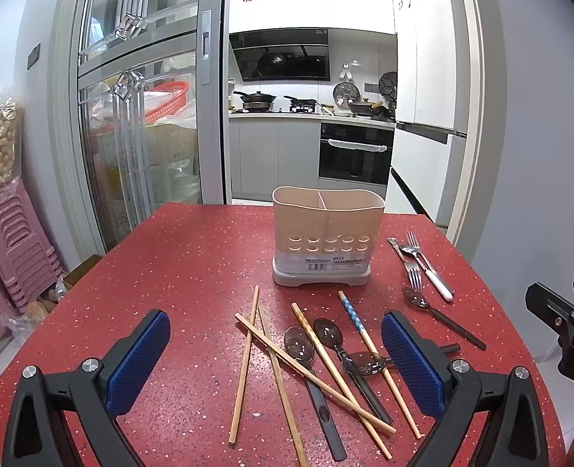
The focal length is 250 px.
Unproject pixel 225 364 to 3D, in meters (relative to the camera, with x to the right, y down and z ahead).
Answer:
(-0.066, 0.144, 0.246)

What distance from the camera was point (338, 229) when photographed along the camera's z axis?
1.075ft

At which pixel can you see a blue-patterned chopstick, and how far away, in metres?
(358, 323), 0.300 metres

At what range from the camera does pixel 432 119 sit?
2.224 ft

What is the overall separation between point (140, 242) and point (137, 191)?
0.379 meters

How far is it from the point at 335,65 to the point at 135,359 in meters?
2.535

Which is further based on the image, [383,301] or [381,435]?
[383,301]

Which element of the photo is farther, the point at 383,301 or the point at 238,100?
the point at 238,100

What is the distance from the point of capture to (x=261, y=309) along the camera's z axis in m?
0.329

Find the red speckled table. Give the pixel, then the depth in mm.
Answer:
(190,269), 400 mm

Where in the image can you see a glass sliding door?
[141, 130]

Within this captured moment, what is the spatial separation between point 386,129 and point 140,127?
1676mm

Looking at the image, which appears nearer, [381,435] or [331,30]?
[381,435]

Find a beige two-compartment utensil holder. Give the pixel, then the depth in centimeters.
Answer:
(329, 236), 33.3 centimeters

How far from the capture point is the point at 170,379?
0.217 meters

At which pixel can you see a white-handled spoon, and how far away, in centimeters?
[420, 265], 41.8 centimeters

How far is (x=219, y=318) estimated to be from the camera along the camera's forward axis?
1.014 feet

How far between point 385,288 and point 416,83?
92.7cm

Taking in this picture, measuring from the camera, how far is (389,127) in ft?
5.558

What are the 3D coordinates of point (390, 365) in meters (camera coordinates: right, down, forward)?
(0.120, 0.149, 0.243)

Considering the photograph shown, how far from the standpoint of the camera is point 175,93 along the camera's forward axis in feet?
2.093

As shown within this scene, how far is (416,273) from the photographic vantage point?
378 mm
